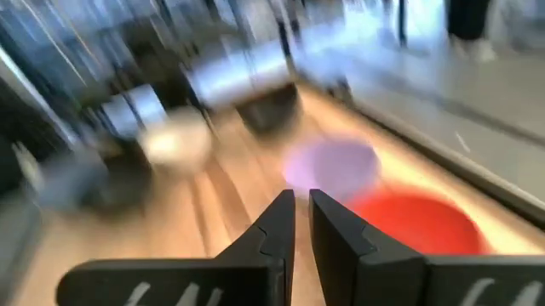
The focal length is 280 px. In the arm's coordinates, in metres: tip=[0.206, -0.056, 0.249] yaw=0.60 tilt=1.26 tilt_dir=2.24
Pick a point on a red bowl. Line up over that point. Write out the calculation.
Red bowl: pixel (415, 217)
Spot straight below the gripper: below the image
Offset right in the image ≈ 0.124 m
Offset up in the image ≈ 0.154 m
Image right, in the arm's axes = (cos(yaw), sin(yaw)) = (cos(0.60), sin(0.60)) = (0.825, 0.565)
Image up, in the arm's axes = (-sin(yaw), cos(yaw)) = (-0.565, 0.825)
Move = offset right × image right + offset up × image up = 0.124 × (0.825, 0.565) + 0.154 × (-0.565, 0.825) = (0.015, 0.197) m
Target = tip + move = (0.206, -0.056) + (0.015, 0.197) = (0.221, 0.141) m
Distance to move = √(0.015² + 0.197²) = 0.198 m
Lined up to begin with (within 0.02 m)? 0.198 ≥ 0.02, so no
